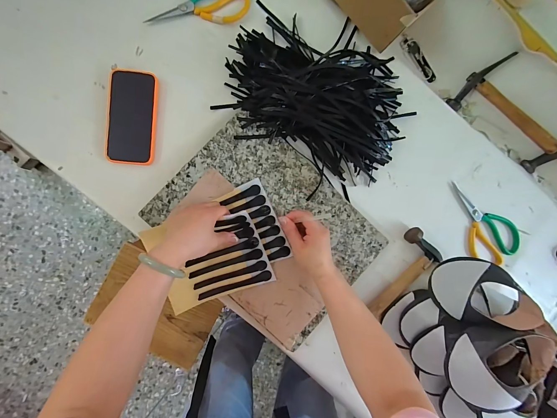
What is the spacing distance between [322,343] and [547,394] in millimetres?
374

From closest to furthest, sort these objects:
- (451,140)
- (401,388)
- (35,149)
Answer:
1. (401,388)
2. (35,149)
3. (451,140)

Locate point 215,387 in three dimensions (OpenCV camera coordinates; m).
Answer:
(-0.142, 0.407, 0.601)

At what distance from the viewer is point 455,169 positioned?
54.8 centimetres

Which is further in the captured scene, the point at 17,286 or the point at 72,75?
the point at 17,286

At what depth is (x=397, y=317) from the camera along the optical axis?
0.513 meters

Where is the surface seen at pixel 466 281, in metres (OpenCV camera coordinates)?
(0.338, 0.131, 0.473)

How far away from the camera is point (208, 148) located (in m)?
0.479

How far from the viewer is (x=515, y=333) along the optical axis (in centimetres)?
41.7

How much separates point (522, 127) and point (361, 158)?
0.368 m

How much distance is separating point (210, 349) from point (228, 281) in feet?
1.206

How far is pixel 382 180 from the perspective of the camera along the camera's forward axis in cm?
53.6

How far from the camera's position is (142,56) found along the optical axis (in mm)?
495

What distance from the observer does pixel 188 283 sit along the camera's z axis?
1.538 feet

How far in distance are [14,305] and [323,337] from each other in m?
1.342

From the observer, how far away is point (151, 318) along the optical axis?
1.136 ft

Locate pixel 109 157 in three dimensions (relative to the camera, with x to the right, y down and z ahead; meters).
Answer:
(-0.308, -0.094, 0.481)

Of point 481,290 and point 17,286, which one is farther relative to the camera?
point 17,286

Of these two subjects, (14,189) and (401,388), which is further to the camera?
(14,189)

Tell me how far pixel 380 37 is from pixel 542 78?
326 millimetres

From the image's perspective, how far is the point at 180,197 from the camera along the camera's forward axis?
47.2 cm

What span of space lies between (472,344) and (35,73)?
896mm

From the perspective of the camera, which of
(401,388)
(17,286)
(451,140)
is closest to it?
(401,388)
